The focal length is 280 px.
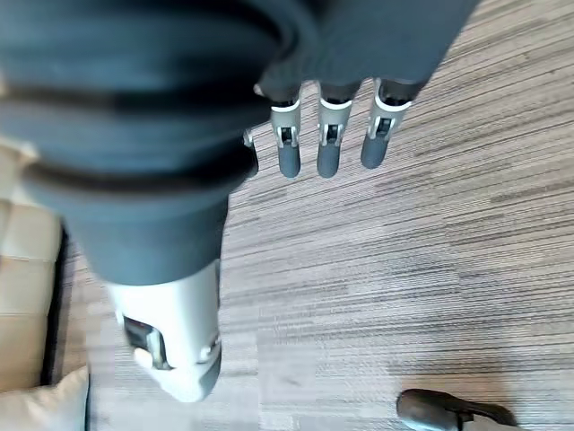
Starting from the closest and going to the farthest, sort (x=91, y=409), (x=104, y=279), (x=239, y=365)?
(x=104, y=279)
(x=239, y=365)
(x=91, y=409)

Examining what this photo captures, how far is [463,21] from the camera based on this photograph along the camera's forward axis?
6.7 cm

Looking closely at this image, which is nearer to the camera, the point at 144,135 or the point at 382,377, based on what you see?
the point at 144,135

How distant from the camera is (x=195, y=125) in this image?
0.05 m

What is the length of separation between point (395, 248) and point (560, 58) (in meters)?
0.47

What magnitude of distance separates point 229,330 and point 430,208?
544mm

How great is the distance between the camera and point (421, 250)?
560 millimetres

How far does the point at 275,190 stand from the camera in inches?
28.80

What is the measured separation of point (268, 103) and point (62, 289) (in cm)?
131.7

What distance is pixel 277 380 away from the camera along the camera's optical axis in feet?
2.09

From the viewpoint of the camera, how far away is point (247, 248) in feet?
2.42

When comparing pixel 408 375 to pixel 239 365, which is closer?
pixel 408 375

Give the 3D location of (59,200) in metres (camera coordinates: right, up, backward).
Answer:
(-0.041, 0.005, -0.054)

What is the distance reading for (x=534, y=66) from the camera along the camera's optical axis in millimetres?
538

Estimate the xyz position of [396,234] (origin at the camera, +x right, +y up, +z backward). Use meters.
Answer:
(0.253, -0.014, -0.584)

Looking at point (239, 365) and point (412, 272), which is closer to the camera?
point (412, 272)

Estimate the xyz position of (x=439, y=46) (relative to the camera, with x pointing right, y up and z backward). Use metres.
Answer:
(0.043, 0.047, -0.074)

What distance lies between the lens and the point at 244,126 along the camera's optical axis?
0.200 feet

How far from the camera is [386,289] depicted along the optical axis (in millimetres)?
574

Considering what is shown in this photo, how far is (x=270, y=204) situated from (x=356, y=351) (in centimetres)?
39.3

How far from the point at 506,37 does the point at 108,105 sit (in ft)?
2.65

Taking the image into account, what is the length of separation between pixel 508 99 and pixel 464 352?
19.19 inches

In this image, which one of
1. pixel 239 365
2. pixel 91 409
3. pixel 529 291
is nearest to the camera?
pixel 529 291
